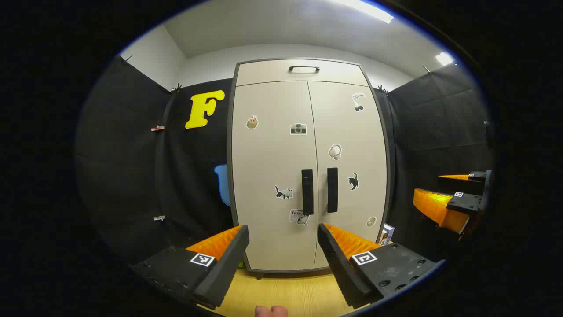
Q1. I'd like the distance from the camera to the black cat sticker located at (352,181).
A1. 40.4cm

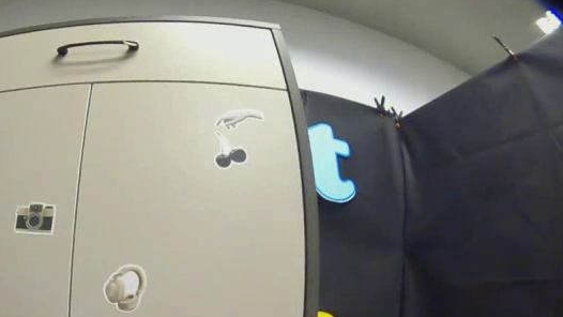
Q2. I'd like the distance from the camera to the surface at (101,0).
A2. 123.8cm

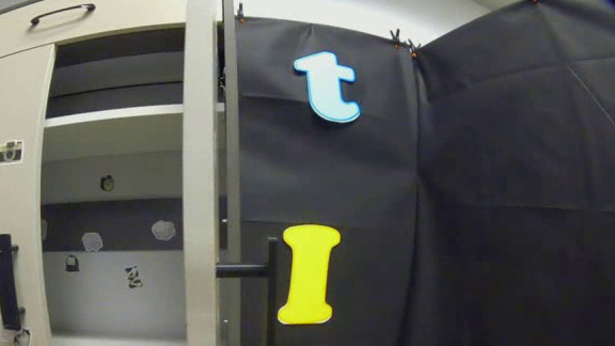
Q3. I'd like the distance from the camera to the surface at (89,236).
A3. 57.5cm

